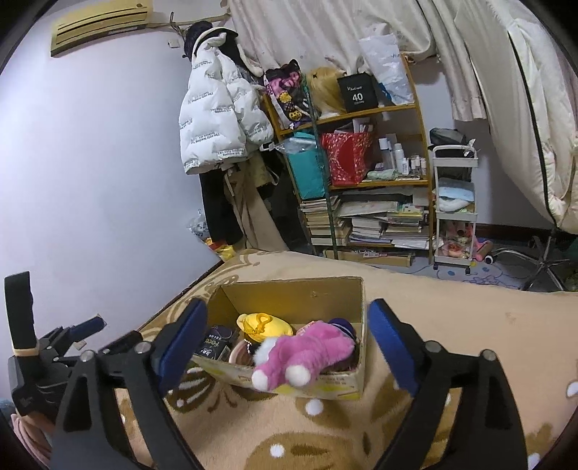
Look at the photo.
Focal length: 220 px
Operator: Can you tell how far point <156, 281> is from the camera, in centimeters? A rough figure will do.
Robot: 118
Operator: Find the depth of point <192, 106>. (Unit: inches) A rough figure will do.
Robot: 32
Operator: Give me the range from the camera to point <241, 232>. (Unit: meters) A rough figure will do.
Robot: 1.27
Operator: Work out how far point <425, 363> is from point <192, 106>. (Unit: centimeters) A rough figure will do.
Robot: 110
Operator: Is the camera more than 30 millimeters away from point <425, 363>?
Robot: Yes.
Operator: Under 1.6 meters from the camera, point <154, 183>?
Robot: Yes.
